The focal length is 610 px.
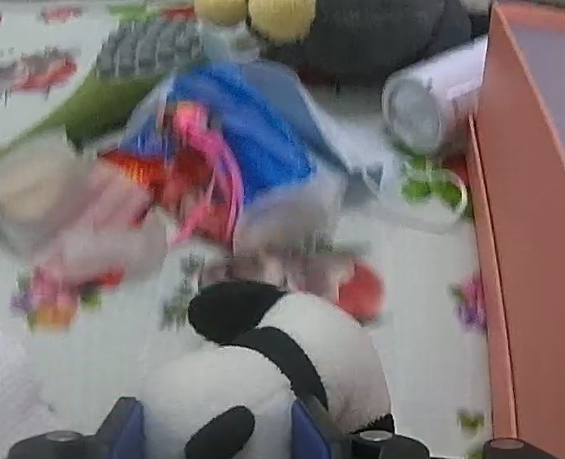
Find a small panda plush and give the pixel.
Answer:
(261,406)

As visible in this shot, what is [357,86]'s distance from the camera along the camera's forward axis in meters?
0.491

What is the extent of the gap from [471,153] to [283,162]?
0.448 feet

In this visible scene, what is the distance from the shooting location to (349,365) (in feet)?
0.572

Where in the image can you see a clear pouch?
(42,187)

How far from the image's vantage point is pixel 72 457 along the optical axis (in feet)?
0.323

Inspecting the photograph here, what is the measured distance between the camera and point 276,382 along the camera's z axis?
0.156m

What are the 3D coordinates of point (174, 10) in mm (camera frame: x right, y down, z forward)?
(-111, -238, 614)

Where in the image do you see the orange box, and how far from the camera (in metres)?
(553,285), 0.217 metres

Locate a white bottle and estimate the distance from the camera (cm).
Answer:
[431, 90], 39.6 cm

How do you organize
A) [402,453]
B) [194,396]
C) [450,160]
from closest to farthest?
[402,453] → [194,396] → [450,160]

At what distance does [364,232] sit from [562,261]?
0.167 m

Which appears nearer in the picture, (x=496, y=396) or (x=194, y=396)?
(x=194, y=396)

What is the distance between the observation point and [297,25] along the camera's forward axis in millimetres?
406

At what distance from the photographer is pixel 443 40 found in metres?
0.469

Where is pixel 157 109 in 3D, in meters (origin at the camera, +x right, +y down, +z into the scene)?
(-0.083, -0.082, 0.398)

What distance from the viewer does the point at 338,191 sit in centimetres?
36.2

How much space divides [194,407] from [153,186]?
0.248 meters

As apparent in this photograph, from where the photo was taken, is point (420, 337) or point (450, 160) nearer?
point (420, 337)

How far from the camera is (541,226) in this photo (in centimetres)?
24.0

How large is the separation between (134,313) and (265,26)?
0.225 meters
